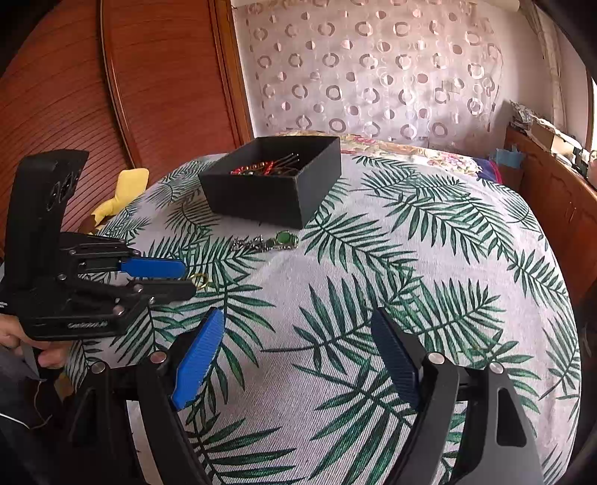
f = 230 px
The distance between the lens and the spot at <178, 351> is 0.074 m.
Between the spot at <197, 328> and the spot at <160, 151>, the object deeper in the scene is the spot at <160, 151>.
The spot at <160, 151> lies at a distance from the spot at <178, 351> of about 1.073 m.
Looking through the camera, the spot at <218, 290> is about 0.180 m away.
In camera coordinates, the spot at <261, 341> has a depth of 0.143 m.
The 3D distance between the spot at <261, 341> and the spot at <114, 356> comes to 0.138 m.
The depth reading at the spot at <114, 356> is 0.135 m.
